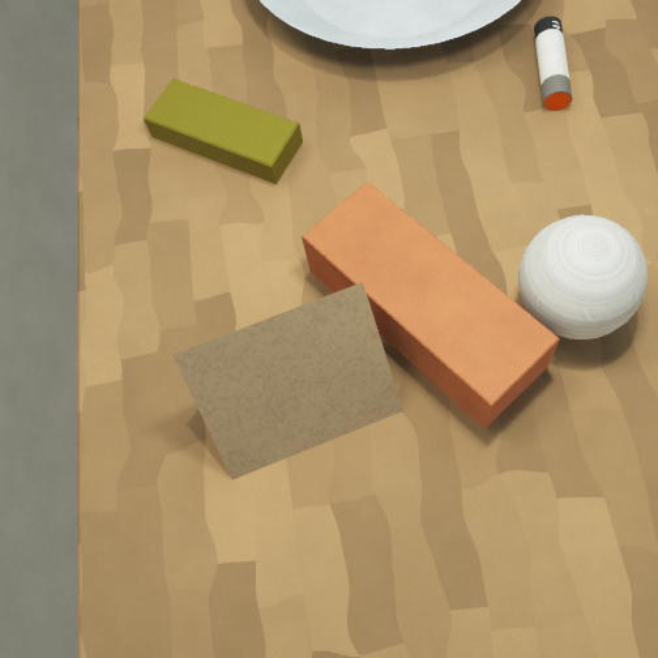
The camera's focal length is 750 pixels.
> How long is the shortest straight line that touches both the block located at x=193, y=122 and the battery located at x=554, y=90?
15.8cm
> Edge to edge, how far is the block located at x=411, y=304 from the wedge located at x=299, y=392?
0.5cm
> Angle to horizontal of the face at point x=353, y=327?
52 deg
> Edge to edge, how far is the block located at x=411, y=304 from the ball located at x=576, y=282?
0.5cm
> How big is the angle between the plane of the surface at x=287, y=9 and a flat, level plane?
37 deg
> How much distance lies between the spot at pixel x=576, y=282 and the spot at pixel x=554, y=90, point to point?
16.7cm
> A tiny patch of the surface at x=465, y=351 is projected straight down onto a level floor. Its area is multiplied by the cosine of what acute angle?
0 deg
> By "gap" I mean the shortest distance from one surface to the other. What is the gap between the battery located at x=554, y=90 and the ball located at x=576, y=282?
11.0cm
